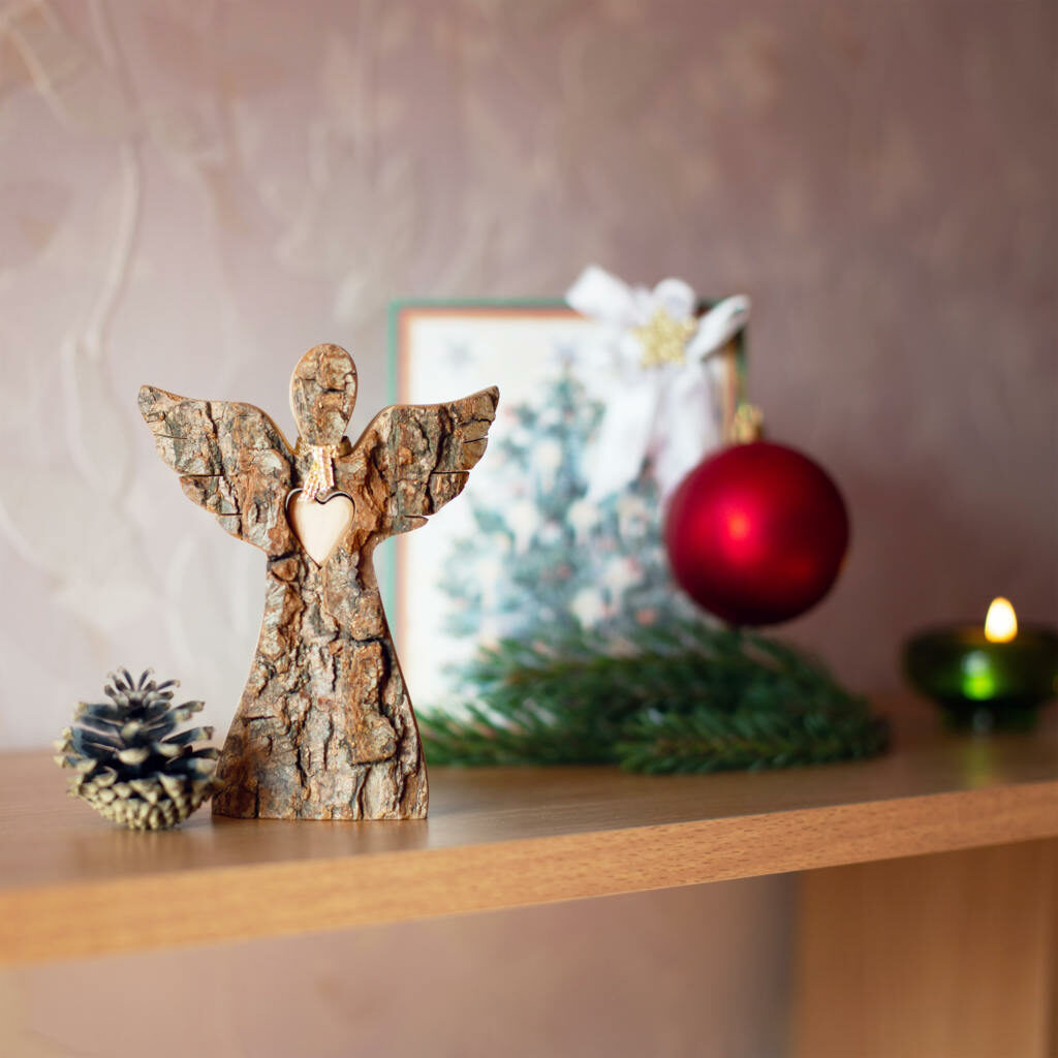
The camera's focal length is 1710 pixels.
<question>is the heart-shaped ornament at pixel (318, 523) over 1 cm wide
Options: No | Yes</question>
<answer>Yes</answer>
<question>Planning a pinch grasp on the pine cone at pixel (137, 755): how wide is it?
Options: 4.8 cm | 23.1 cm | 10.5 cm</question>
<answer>4.8 cm</answer>
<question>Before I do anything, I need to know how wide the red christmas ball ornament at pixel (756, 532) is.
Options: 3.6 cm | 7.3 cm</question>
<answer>7.3 cm</answer>
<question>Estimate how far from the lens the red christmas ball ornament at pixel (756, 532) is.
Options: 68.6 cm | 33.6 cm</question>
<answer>68.6 cm</answer>
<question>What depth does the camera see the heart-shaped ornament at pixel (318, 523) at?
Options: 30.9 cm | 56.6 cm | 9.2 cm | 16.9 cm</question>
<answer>56.6 cm</answer>
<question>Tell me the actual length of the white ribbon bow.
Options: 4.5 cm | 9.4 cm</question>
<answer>9.4 cm</answer>
